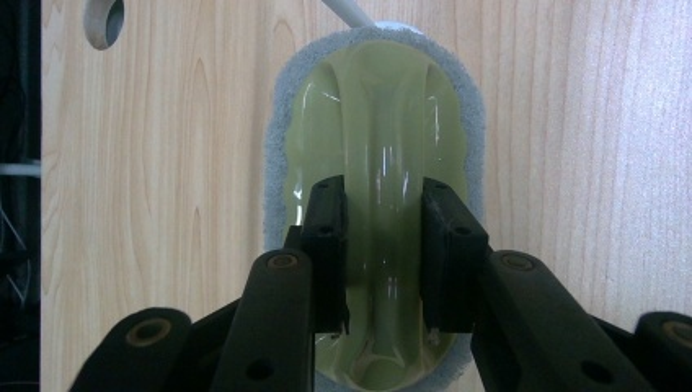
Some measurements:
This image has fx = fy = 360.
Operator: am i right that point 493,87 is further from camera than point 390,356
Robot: Yep
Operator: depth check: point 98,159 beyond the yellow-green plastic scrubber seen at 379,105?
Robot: Yep
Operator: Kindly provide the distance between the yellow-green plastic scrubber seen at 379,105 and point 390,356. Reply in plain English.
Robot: It's about 6.7 cm.
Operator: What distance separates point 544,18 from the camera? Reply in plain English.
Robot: It's 15.1 cm away.
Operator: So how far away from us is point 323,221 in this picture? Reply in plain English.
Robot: 8.2 cm or so.
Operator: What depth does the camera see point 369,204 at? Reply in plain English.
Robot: 9.3 cm, roughly.
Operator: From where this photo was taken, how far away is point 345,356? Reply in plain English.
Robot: The depth is 9.5 cm.
